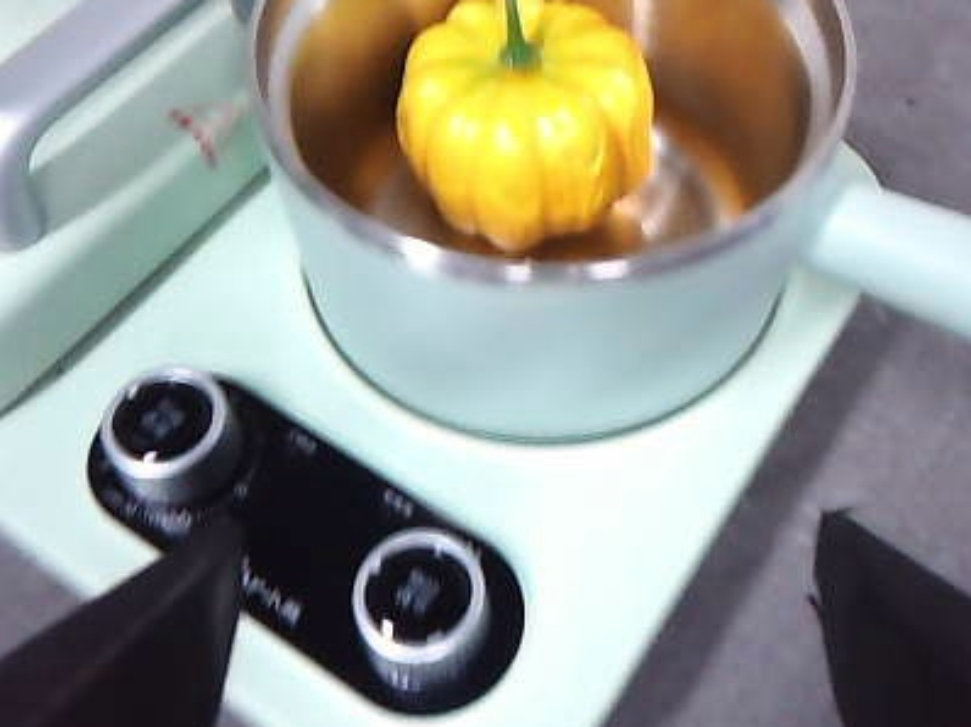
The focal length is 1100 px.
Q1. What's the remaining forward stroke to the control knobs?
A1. 119 mm

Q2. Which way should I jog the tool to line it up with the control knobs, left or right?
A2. left

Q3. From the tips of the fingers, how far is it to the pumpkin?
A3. 209 mm

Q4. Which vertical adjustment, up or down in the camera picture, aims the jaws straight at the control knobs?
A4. down

